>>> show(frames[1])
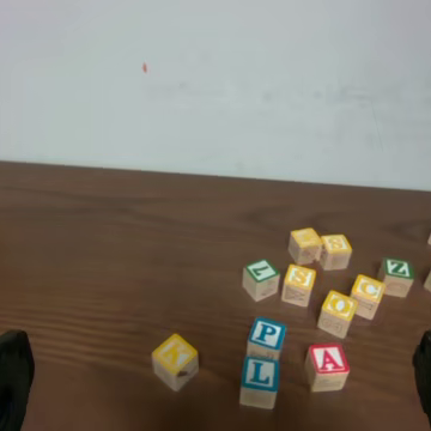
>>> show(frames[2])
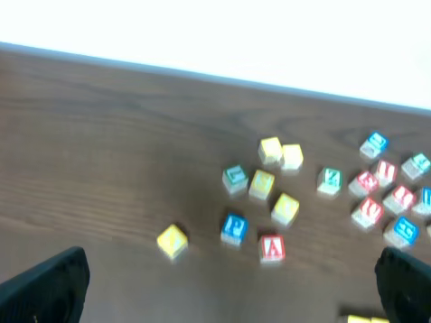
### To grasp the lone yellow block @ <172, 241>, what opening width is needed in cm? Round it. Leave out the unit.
3

